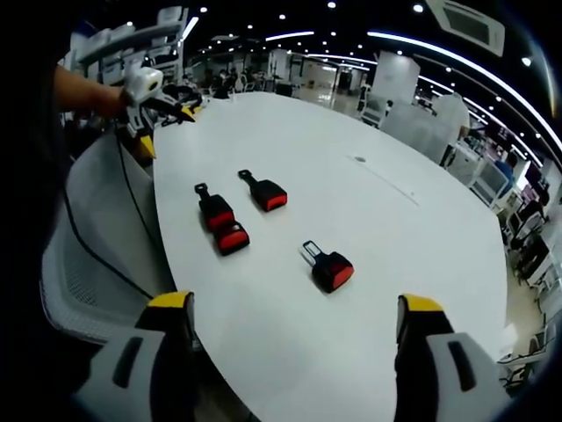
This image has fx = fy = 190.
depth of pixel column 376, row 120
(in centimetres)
I'd say 245 centimetres.
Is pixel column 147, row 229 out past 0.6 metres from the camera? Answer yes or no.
No
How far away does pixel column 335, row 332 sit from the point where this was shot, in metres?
The camera is 0.20 metres from pixel column 335, row 332.
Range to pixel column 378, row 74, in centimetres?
Its depth is about 373 centimetres.
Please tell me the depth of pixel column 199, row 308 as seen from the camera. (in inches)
Estimated at 8 inches.
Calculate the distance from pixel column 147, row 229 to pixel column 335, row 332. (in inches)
Close to 15 inches.
